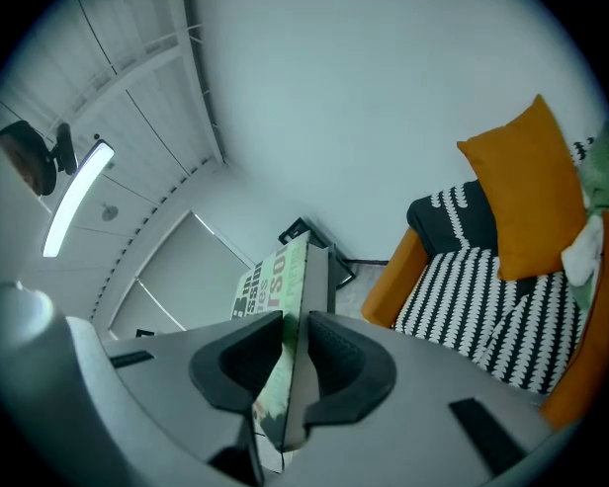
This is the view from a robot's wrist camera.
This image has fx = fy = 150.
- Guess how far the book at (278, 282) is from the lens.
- 13cm
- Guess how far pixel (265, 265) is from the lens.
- 15cm
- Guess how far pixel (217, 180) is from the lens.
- 233cm
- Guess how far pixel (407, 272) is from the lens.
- 69cm
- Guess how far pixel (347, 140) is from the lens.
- 75cm
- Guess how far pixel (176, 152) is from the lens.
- 159cm
